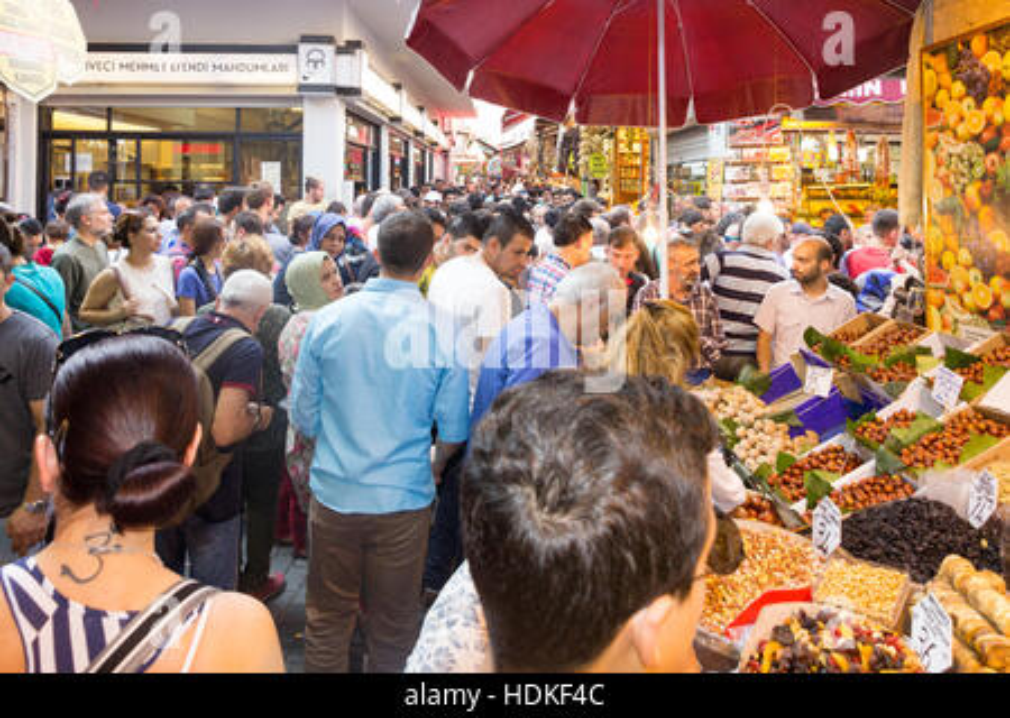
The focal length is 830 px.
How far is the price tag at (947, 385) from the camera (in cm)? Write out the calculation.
Opposite edges: (953, 371), (943, 407)
Physical span ≈ 16.1 cm
Span in pixels = sqrt((953 - 943)^2 + (407 - 371)^2) = 37 px
Distance = focal length * physical span / span in pixels = 830 * 16.1 / 37 = 361.2 cm
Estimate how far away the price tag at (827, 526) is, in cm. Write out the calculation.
Opposite edges: (828, 496), (825, 555)
Physical span ≈ 19.8 cm
Span in pixels = sqrt((828 - 825)^2 + (555 - 496)^2) = 59 px
Distance = focal length * physical span / span in pixels = 830 * 19.8 / 59 = 278.5 cm
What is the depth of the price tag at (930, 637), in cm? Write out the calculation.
Opposite edges: (930, 592), (931, 673)
Physical span ≈ 20.0 cm
Span in pixels = sqrt((931 - 930)^2 + (673 - 592)^2) = 81 px
Distance = focal length * physical span / span in pixels = 830 * 20.0 / 81 = 204.9 cm
